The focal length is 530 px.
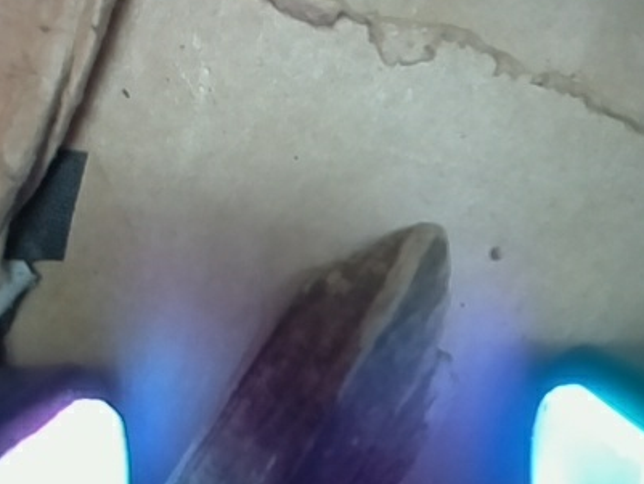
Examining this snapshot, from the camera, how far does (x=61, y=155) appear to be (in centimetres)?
6.1

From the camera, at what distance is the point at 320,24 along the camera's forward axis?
6.1cm

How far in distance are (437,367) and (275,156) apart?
0.032 metres

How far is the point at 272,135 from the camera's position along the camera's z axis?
2.43 inches

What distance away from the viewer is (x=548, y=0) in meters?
0.062

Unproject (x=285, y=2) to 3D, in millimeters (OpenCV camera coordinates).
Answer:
(-4, -28, 60)

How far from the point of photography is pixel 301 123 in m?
0.062

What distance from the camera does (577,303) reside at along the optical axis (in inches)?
2.57

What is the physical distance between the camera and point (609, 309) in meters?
0.065

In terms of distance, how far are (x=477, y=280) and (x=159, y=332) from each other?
3.9cm

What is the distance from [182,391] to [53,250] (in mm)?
23

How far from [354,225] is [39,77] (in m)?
0.040

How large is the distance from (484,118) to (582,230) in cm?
1.8

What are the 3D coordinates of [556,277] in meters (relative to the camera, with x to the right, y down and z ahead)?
(0.029, 0.004, 0.065)

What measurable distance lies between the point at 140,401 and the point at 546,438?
5.0 centimetres

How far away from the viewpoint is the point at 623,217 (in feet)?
0.212

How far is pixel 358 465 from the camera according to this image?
6.2 cm

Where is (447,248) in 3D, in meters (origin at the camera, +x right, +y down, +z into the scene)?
(0.015, 0.001, 0.063)
